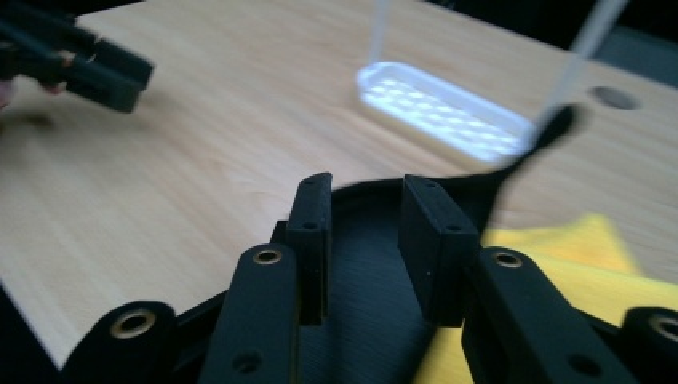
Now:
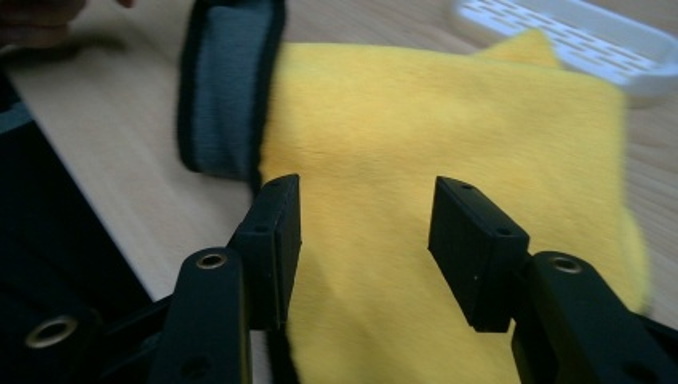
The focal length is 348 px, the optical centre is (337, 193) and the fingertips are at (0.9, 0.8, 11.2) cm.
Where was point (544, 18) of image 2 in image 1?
[435, 100]
